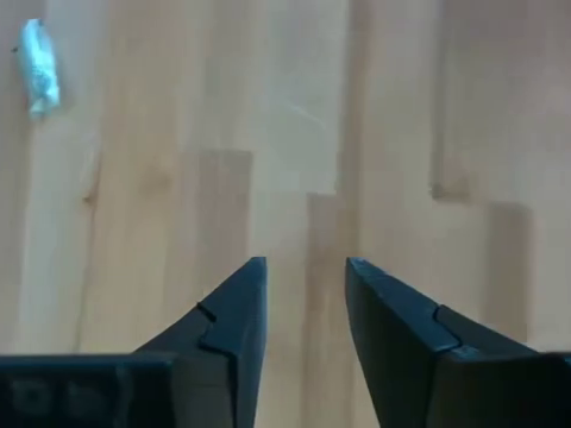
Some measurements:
the surface at (334, 67) observed depth - 192 millimeters.
camera range to the surface at (202, 313) - 71 millimeters.
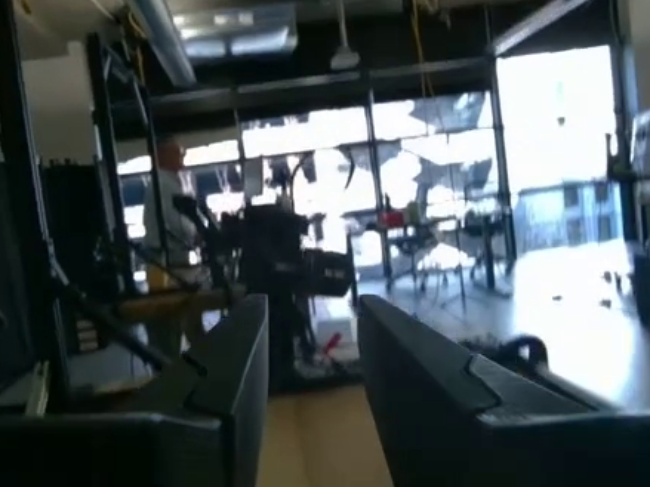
the surface at (621, 102) observed depth - 4670 millimeters.
camera range to the surface at (252, 256) - 631 millimeters.
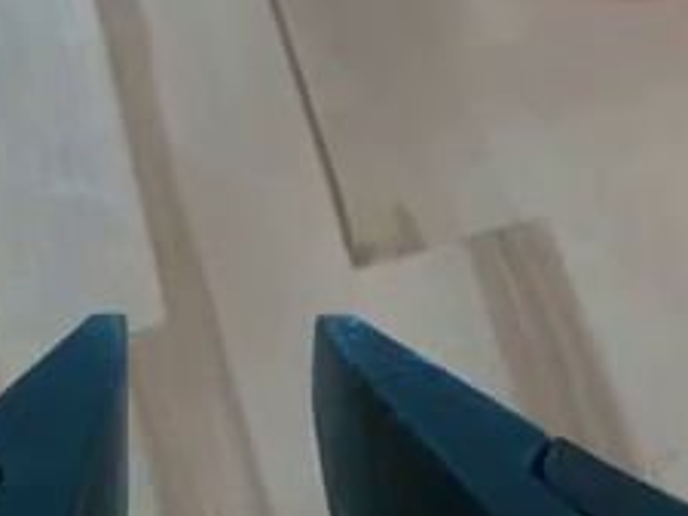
the surface at (276, 422) observed depth - 222 millimeters.
camera range to the surface at (163, 236) - 234 millimeters.
